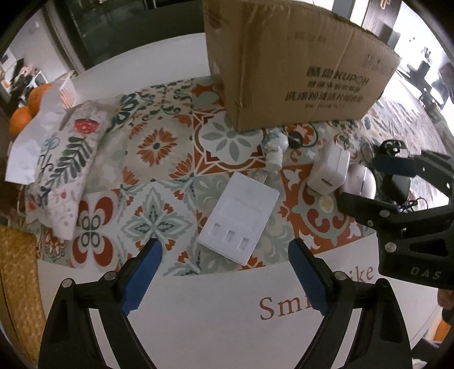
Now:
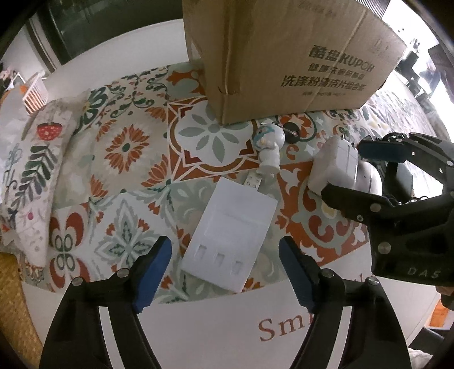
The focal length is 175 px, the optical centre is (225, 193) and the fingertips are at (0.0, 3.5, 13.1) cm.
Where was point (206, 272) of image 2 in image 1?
[219, 246]
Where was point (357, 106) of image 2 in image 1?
[358, 117]
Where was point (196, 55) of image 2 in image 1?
[217, 70]
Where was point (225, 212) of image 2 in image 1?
[236, 200]
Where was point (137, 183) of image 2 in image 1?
[165, 174]
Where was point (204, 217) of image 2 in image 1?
[218, 204]
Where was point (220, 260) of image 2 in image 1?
[230, 236]
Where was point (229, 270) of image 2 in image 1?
[237, 245]
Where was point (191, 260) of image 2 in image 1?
[206, 236]
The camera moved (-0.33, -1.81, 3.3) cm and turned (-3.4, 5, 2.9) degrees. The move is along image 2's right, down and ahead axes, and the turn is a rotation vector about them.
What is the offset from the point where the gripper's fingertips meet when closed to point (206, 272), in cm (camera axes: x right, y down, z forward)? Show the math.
In image 1: (219, 246)
Lens distortion: too large to triangulate
Estimated depth ≈ 11.2 cm
Right of the camera ≈ -1.2 cm
Down from the camera ≈ 5.5 cm
From the fingertips = (right, down, depth) - fingertips = (-1.2, 5.5, 11.2) - (0.0, 3.5, 13.1) = (-1.2, 2.0, -1.9) cm
Between the fingers? maybe
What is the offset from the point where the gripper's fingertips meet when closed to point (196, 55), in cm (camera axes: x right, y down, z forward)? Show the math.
In image 1: (217, 70)
Lens distortion: too large to triangulate
Estimated depth ≈ 14.3 cm
Right of the camera ≈ -3.1 cm
Down from the camera ≈ -14.8 cm
From the fingertips = (right, down, depth) - fingertips = (-3.1, -14.8, 14.3) - (0.0, 3.5, 13.1) = (-3.1, -18.3, 1.2) cm
Between the fingers? no
